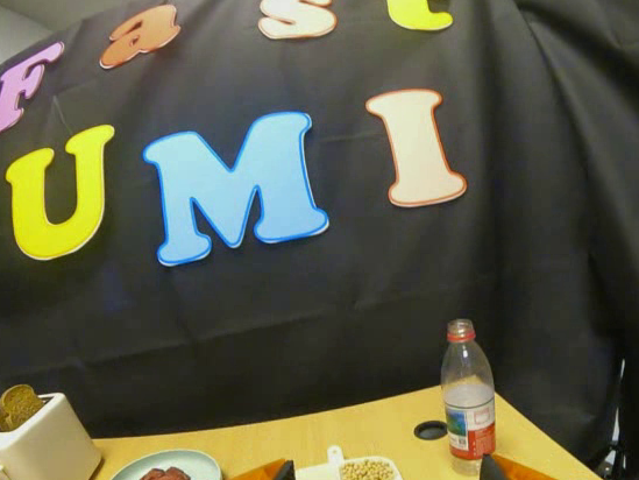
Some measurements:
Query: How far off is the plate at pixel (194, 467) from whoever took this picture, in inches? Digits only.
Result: 18.7
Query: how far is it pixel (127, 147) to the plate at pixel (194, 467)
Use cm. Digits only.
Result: 74.4
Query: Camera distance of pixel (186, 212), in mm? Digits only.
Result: 749
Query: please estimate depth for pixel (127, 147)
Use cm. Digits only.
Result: 76.1
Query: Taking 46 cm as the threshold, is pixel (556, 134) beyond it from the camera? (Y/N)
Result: Y.
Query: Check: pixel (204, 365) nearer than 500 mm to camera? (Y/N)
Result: N.
